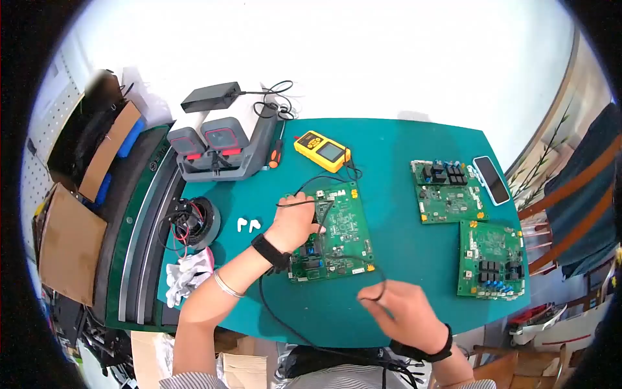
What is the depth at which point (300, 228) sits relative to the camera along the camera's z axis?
31.0 cm

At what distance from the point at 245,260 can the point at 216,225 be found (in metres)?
0.208

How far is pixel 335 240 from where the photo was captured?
397 mm

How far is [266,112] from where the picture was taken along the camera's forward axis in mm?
500

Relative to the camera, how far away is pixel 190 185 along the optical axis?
0.506m

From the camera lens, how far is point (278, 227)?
289 millimetres

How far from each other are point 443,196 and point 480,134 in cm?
34.6

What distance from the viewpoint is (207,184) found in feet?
1.634

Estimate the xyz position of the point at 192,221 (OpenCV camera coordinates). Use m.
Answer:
(-0.300, 0.053, 0.374)

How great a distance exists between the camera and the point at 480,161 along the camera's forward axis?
20.37 inches

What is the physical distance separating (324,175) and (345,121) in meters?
0.214

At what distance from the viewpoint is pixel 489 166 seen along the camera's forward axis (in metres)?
0.515

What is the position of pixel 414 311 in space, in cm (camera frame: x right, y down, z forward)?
(10.4, 13.4, 18.8)

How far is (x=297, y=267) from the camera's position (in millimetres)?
368

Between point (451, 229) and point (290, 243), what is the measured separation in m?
0.342

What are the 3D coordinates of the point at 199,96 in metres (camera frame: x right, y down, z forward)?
(-0.316, -0.253, 0.381)

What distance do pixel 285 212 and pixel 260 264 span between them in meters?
0.097

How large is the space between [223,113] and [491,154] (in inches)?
30.43
